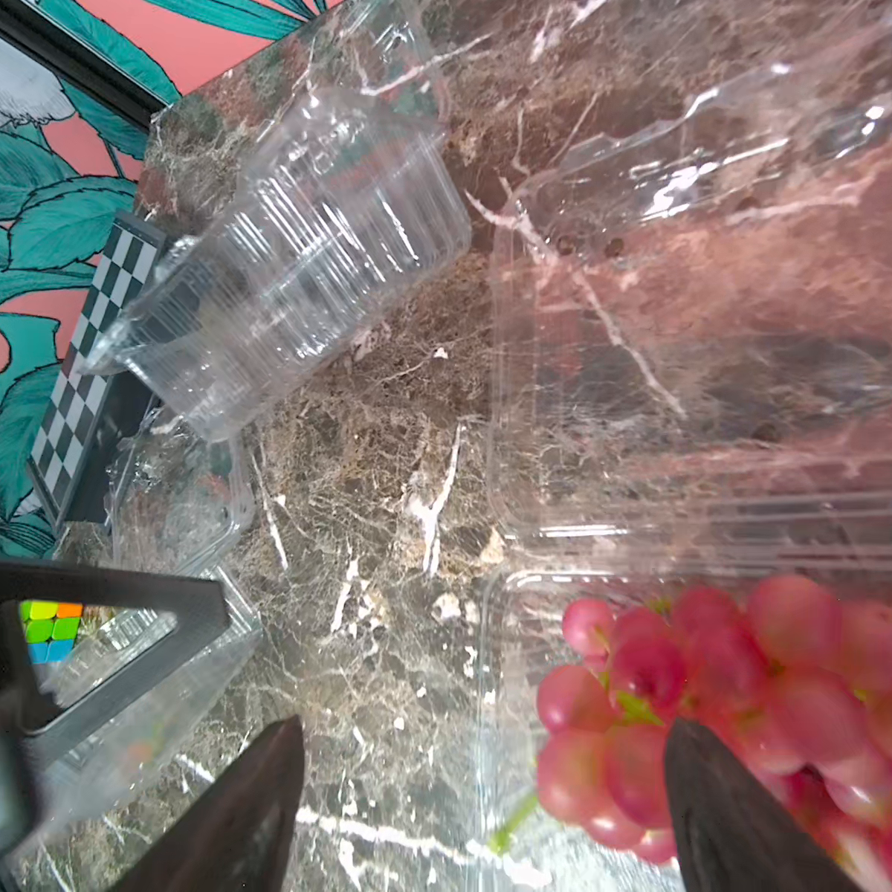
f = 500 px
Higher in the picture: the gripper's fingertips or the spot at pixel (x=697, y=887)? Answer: In the picture, the gripper's fingertips appear higher than the spot at pixel (x=697, y=887).
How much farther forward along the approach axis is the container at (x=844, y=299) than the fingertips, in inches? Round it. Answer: Around 5 in to go.
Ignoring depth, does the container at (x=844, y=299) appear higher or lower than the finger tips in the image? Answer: The container at (x=844, y=299) is higher in the image.
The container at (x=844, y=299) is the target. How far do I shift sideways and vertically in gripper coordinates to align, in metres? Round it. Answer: It's 0.13 m right and 0.06 m up.
